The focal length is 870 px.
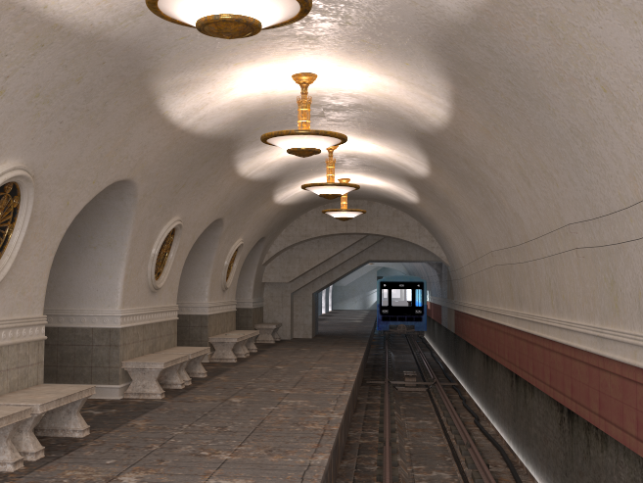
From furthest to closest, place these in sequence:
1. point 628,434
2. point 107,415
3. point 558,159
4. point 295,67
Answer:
point 107,415
point 295,67
point 558,159
point 628,434

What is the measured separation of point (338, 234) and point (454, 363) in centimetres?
536

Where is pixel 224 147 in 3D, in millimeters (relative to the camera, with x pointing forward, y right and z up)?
(12635, -1420, 1376)

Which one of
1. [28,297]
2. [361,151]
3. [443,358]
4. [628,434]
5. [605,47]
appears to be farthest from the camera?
[443,358]

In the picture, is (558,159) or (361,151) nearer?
(558,159)

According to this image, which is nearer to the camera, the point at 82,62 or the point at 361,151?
the point at 82,62

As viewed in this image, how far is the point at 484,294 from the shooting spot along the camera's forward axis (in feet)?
55.8

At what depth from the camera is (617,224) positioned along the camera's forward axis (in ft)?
22.5

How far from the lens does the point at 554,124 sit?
7.14m

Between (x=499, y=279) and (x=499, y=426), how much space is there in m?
3.02

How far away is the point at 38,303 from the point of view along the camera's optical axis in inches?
357

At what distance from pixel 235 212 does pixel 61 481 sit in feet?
35.0

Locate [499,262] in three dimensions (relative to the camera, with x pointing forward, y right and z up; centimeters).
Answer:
(1405, 284, -33)

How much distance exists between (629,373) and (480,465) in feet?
18.5

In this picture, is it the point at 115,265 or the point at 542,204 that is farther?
the point at 115,265

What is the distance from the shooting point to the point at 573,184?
7.69 m

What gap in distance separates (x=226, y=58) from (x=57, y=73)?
2.21m

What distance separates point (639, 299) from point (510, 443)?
8.36 metres

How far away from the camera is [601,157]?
6.53 metres

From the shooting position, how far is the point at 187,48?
821cm

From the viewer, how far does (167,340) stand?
14.6 meters

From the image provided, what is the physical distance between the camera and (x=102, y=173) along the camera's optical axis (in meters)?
9.62

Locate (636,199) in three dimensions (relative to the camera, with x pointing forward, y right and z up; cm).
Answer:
(618, 220, 30)
